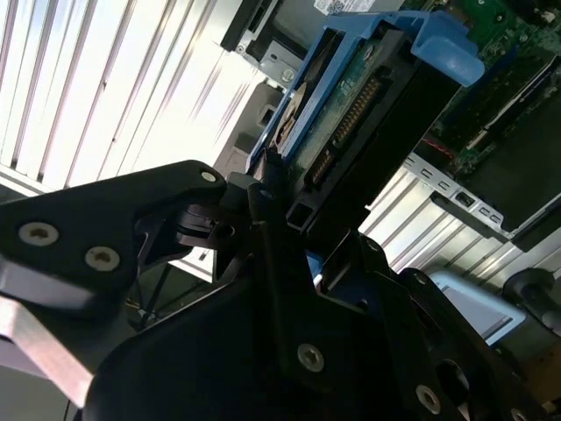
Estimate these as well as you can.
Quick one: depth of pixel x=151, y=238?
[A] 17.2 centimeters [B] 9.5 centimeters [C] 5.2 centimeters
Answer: [B] 9.5 centimeters
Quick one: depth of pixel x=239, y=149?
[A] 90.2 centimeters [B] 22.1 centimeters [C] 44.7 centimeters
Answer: [C] 44.7 centimeters
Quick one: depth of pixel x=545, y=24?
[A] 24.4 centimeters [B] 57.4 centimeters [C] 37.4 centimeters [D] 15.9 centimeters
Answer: [C] 37.4 centimeters
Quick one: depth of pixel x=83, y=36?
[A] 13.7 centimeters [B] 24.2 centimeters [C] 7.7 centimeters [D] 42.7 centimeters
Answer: [D] 42.7 centimeters
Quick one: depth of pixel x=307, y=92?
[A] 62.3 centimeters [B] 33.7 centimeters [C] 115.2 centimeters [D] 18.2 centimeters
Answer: [D] 18.2 centimeters
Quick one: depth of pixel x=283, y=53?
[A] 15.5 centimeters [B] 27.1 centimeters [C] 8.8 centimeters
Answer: [B] 27.1 centimeters
